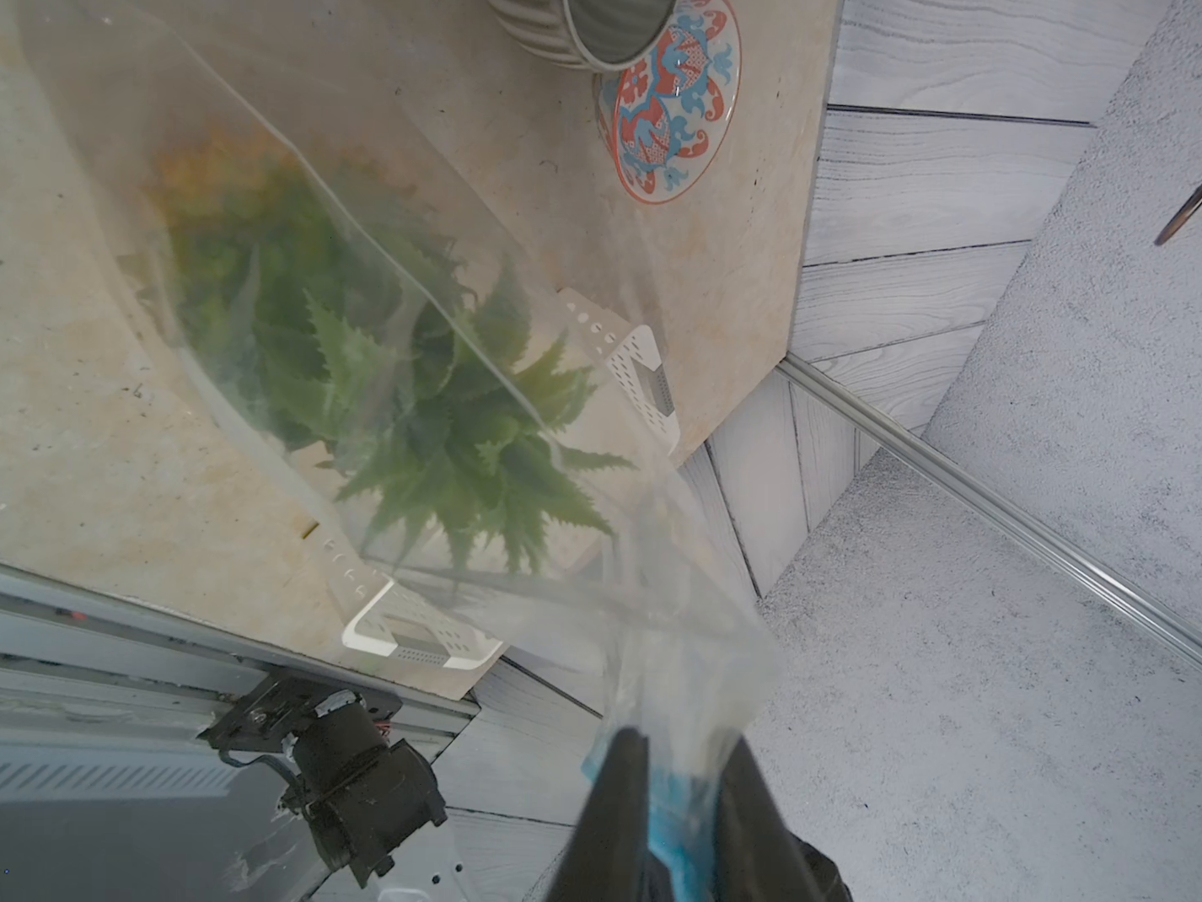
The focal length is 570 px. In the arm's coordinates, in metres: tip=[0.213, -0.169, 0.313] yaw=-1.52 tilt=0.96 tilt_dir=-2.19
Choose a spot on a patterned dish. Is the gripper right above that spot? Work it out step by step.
Patterned dish: at (675, 88)
Going straight down, the gripper lands at: (44, 82)
Offset right in the picture ≈ 0.283 m
Offset up in the picture ≈ -0.097 m
Picture right, in the arm's axes = (cos(yaw), sin(yaw)) = (cos(-1.52), sin(-1.52)) = (0.051, -0.999)
Picture up, in the arm's axes = (-sin(yaw), cos(yaw)) = (0.999, 0.051)
Move = offset right × picture right + offset up × picture up = 0.283 × (0.051, -0.999) + (-0.097) × (0.999, 0.051) = (-0.082, -0.288) m
Target = tip + move = (0.213, -0.169) + (-0.082, -0.288) = (0.131, -0.457) m
Length of the move = √((-0.082)² + (-0.288)²) = 0.299 m
Lined up (within 0.02 m)? 0.299 ≥ 0.02, so no
